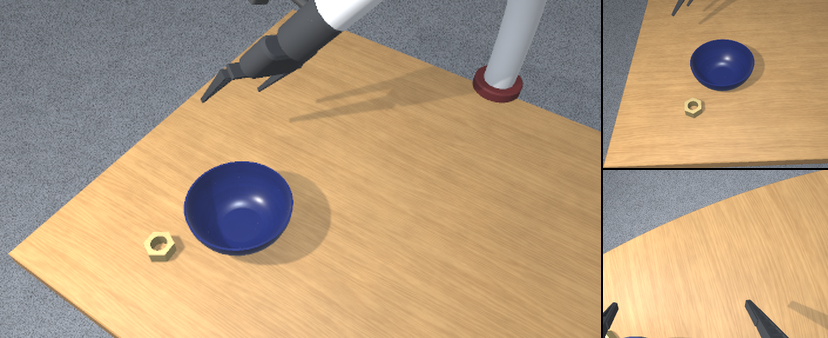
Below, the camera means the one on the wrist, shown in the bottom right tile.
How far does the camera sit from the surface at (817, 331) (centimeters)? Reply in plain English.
The distance from the camera to the surface at (817, 331) is 21.6 centimeters.

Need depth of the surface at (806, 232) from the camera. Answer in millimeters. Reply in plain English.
The z-distance from the camera to the surface at (806, 232) is 254 millimeters.

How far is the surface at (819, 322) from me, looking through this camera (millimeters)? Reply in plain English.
The distance between the lens and the surface at (819, 322) is 220 millimeters.

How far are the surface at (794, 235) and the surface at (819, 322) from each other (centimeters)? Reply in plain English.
The 3D distance between the surface at (794, 235) and the surface at (819, 322) comes to 13.1 centimeters.

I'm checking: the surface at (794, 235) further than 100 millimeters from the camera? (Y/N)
Y

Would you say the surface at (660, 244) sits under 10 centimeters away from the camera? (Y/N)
N

